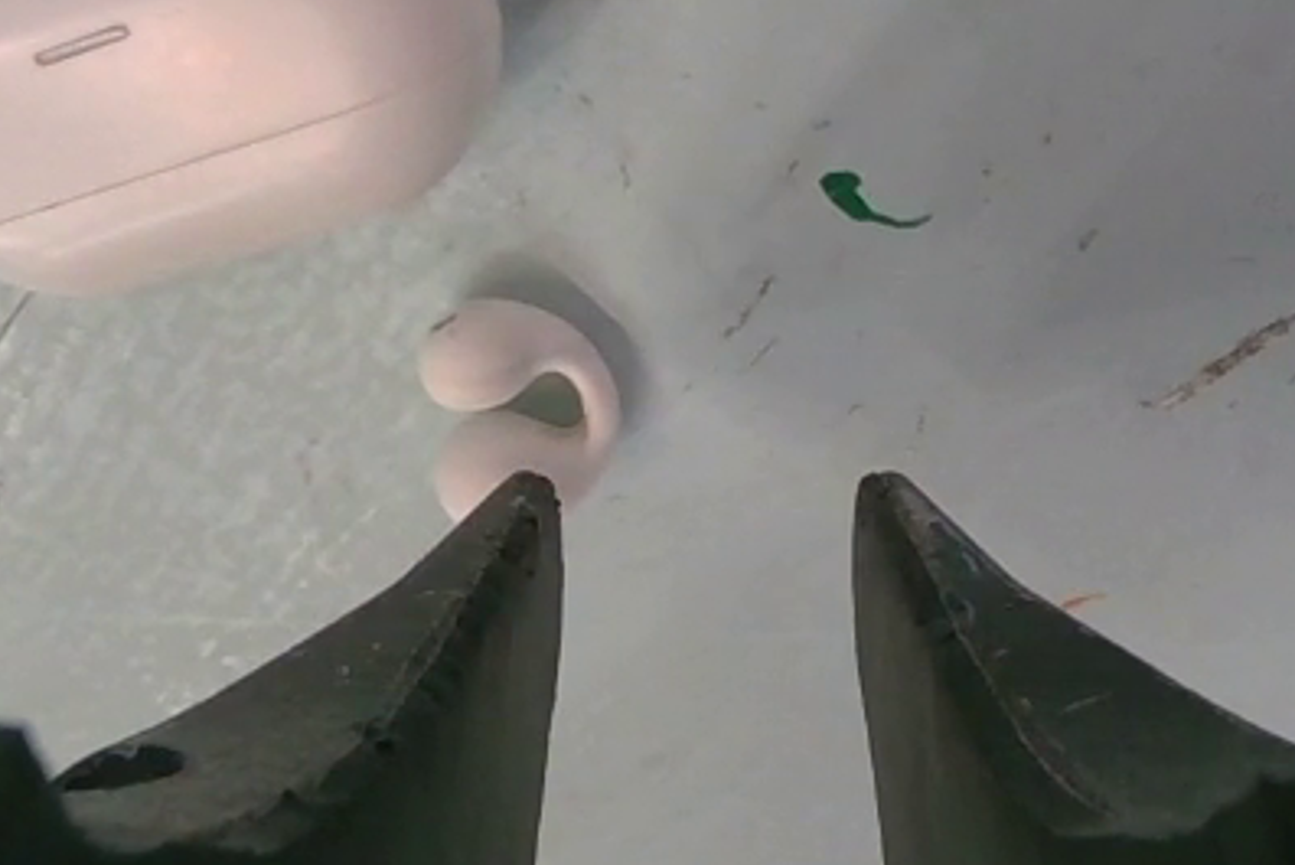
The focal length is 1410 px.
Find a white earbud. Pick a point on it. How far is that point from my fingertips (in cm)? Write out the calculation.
Where the fingertips would meet: at (699, 498), depth ≈ 14.9 cm
White earbud: at (497, 344), depth ≈ 15.9 cm
Ahead = object depth - fingertip depth = 15.9 - 14.9 = 1.0 cm
Right of the fingertips ≈ -2.3 cm
Down from the fingertips ≈ -1.6 cm
Straight-line distance = √(ahead² + right² + down²) = √(1.0² + (-2.3)² + (-1.6)²) = 3.0 cm
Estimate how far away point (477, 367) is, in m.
0.159
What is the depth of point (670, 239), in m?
0.159
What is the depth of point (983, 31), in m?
0.144
